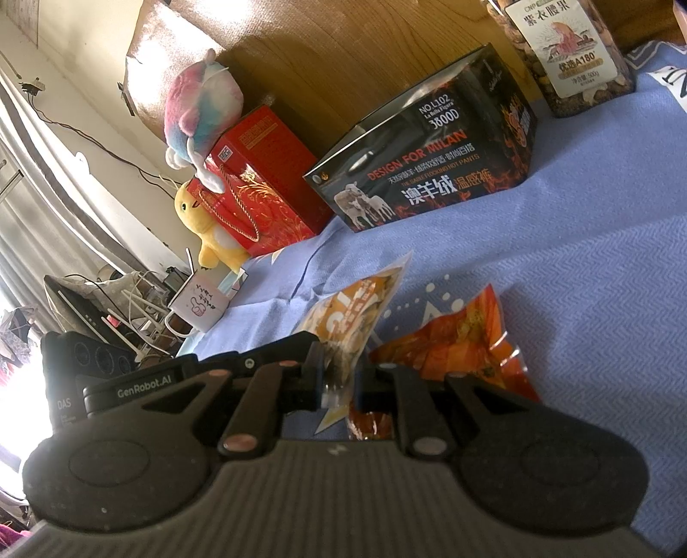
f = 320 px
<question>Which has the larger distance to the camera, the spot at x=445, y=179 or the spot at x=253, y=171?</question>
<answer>The spot at x=253, y=171</answer>
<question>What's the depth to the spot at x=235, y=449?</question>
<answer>5.2 cm</answer>
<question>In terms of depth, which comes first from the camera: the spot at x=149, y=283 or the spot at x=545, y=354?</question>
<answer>The spot at x=545, y=354</answer>
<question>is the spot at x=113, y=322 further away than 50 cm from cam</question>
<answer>Yep</answer>
